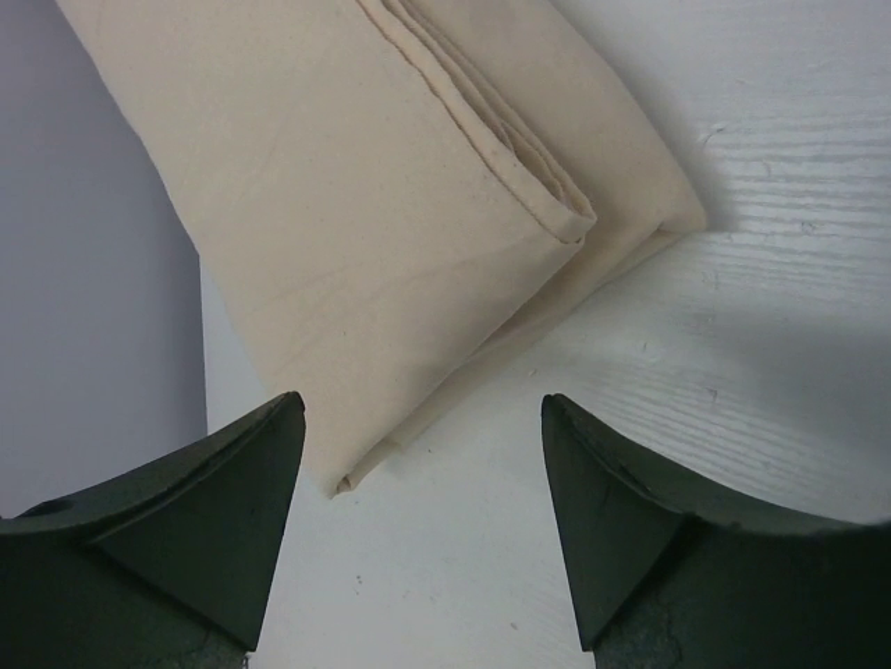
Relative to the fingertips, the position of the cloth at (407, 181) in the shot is higher.
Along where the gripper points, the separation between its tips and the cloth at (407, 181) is 61 millimeters.
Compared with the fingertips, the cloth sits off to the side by 7 millimeters to the left.
